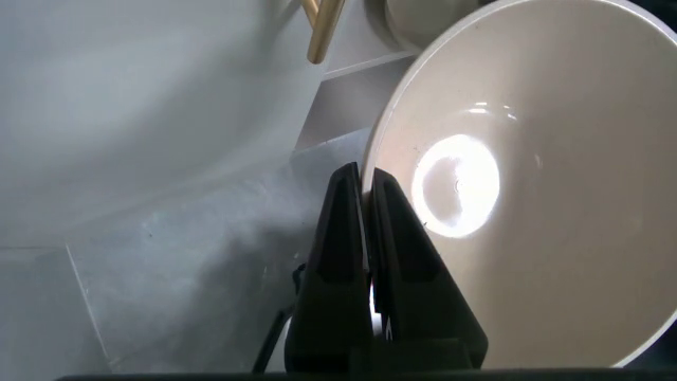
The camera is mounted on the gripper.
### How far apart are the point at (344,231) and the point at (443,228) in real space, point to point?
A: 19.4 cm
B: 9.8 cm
B: 9.8 cm

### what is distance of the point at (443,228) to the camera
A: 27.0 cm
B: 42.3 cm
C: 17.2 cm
C: 17.2 cm

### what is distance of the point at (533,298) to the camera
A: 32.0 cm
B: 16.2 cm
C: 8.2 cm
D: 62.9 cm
B: 16.2 cm

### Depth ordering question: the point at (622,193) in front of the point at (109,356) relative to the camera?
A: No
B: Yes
B: Yes

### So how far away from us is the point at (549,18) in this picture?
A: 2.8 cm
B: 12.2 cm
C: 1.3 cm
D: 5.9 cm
B: 12.2 cm

